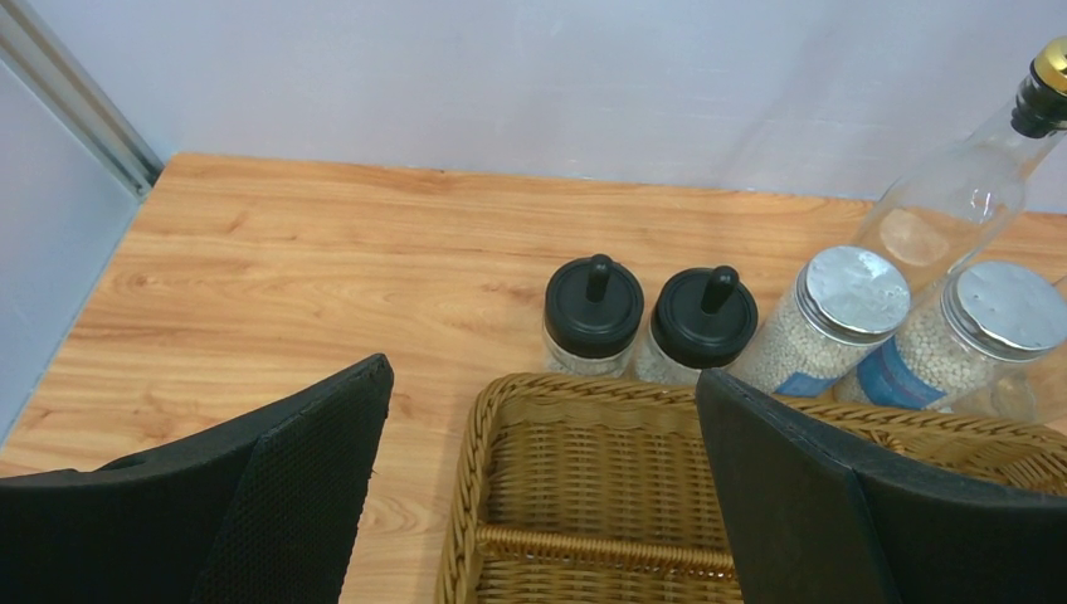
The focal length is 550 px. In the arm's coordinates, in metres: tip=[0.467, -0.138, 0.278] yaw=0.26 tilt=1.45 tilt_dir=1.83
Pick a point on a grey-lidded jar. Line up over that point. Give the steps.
Grey-lidded jar: pixel (987, 326)
Where the gripper would land: (540, 544)
Error right in the picture ≈ 0.234 m
Error up in the picture ≈ 0.086 m
Picture right, in the arm's axes = (cos(yaw), sin(yaw)) = (cos(0.26), sin(0.26)) = (0.966, 0.257)
Picture up, in the arm's axes = (-sin(yaw), cos(yaw)) = (-0.257, 0.966)
Move = error right × picture right + error up × picture up = 0.234 × (0.966, 0.257) + 0.086 × (-0.257, 0.966) = (0.204, 0.143) m
New position = tip + move = (0.467, -0.138) + (0.204, 0.143) = (0.671, 0.005) m
Length of the move = √(0.204² + 0.143²) = 0.249 m
Lined up to begin with (within 0.02 m)? 0.249 ≥ 0.02, so no
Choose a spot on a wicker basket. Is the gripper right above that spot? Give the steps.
Wicker basket: pixel (586, 519)
Where the gripper would land: (540, 544)
Error right in the picture ≈ 0.032 m
Error up in the picture ≈ 0.016 m
Picture right, in the arm's axes = (cos(yaw), sin(yaw)) = (cos(0.26), sin(0.26)) = (0.966, 0.257)
Picture up, in the arm's axes = (-sin(yaw), cos(yaw)) = (-0.257, 0.966)
Move = error right × picture right + error up × picture up = 0.032 × (0.966, 0.257) + 0.016 × (-0.257, 0.966) = (0.027, 0.024) m
New position = tip + move = (0.467, -0.138) + (0.027, 0.024) = (0.494, -0.114) m
Length of the move = √(0.027² + 0.024²) = 0.036 m
Lined up (within 0.02 m)? 0.036 ≥ 0.02, so no
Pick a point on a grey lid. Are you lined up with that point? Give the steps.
Grey lid: pixel (853, 283)
Where the gripper would land: (540, 544)
Error right in the picture ≈ 0.169 m
Error up in the picture ≈ 0.110 m
Picture right, in the arm's axes = (cos(yaw), sin(yaw)) = (cos(0.26), sin(0.26)) = (0.966, 0.257)
Picture up, in the arm's axes = (-sin(yaw), cos(yaw)) = (-0.257, 0.966)
Move = error right × picture right + error up × picture up = 0.169 × (0.966, 0.257) + 0.110 × (-0.257, 0.966) = (0.135, 0.150) m
New position = tip + move = (0.467, -0.138) + (0.135, 0.150) = (0.602, 0.012) m
Length of the move = √(0.135² + 0.150²) = 0.202 m
Lined up (within 0.02 m)? 0.202 ≥ 0.02, so no
